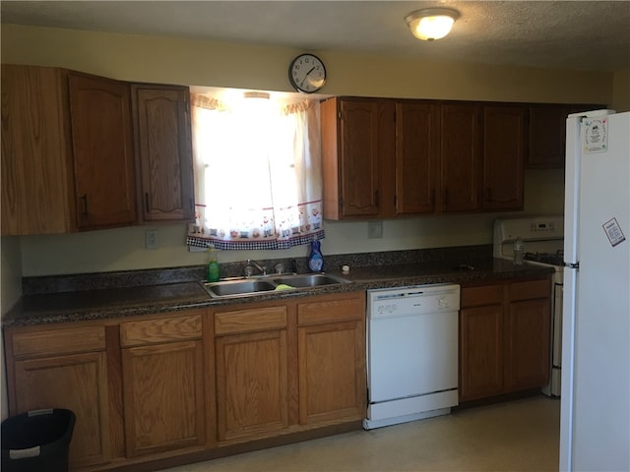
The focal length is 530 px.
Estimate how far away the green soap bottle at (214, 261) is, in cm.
324.3
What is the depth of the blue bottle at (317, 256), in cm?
349.4
